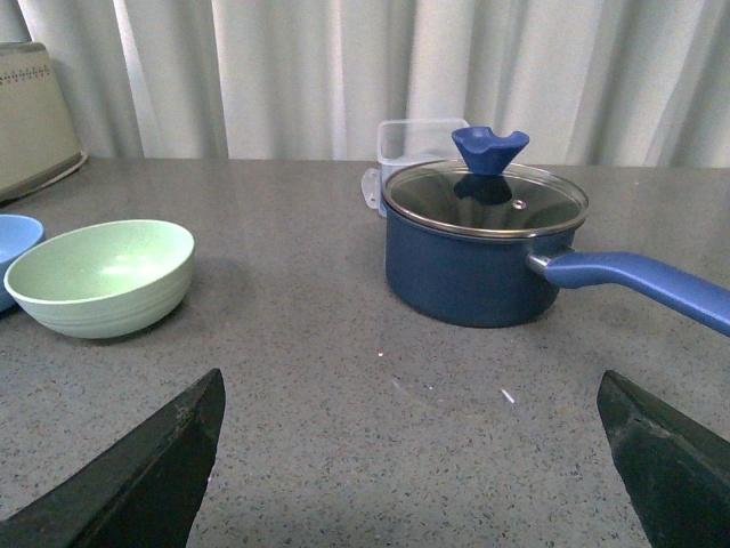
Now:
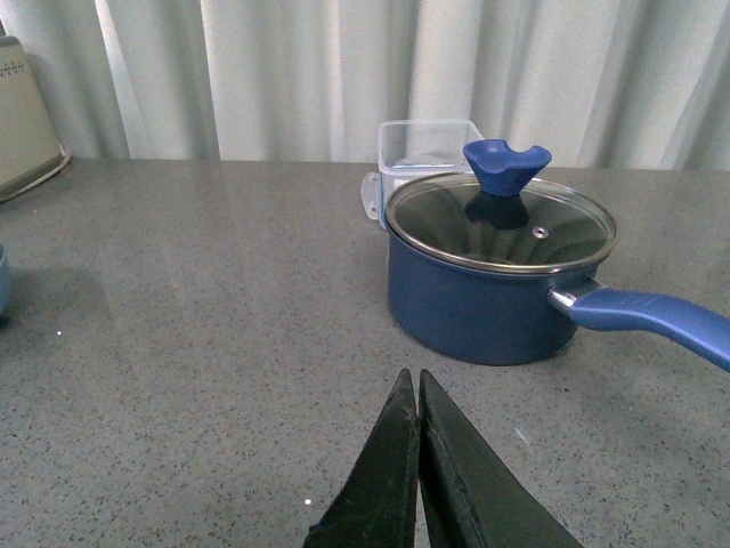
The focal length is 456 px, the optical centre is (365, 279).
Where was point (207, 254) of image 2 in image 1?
[218, 238]
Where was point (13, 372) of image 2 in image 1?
[48, 333]
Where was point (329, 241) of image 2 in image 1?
[331, 227]
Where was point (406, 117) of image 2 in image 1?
[404, 116]
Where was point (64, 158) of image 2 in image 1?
[82, 157]
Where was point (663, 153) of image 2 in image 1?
[647, 151]
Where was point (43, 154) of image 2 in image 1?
[64, 152]
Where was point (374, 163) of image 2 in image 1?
[374, 160]
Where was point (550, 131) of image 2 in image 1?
[540, 130]
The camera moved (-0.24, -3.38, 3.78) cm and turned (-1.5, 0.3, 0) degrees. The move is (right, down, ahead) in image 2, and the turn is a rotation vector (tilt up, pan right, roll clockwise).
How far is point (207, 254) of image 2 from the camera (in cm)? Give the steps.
Match in image 1: (218, 238)
Lens distortion: small
With the camera's turn undone = (218, 238) rotated by (1.5, -0.3, 0) degrees = (215, 226)
Disparity in y = 226 - 254 = -28 px
Pixels from centre = 226 - 279 = -53 px
Depth = (focal length * move down - pixels from centre * move ahead) / disparity = (456 * (-3.38) - (-53) * 3.78) / (-28) = (-1541.28 - (-200.34)) / (-28) = -1340.94 / (-28) = 47.9 cm
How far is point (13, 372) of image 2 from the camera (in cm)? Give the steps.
Match in image 1: (48, 333)
Lens distortion: small
With the camera's turn undone = (48, 333) rotated by (1.5, -0.3, 0) degrees = (45, 321)
Disparity in y = 321 - 372 = -51 px
Pixels from centre = 321 - 279 = 42 px
Depth = (focal length * move down - pixels from centre * move ahead) / disparity = (456 * (-3.38) - 42 * 3.78) / (-51) = (-1541.28 - 158.76) / (-51) = -1700.04 / (-51) = 33.3 cm
